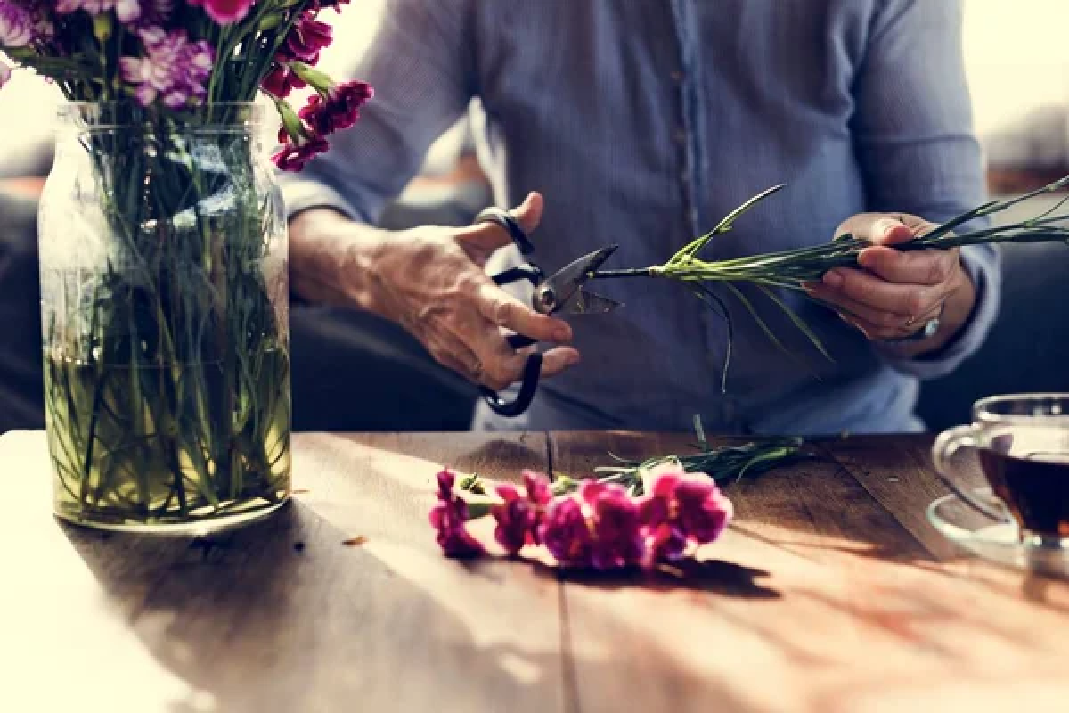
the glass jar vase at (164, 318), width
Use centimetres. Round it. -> around 14 cm
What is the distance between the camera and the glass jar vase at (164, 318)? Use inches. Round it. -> around 43 in
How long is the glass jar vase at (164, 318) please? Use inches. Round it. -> around 9 in
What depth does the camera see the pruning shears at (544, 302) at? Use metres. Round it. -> around 1.36 m
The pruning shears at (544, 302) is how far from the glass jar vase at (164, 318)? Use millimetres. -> around 336 mm
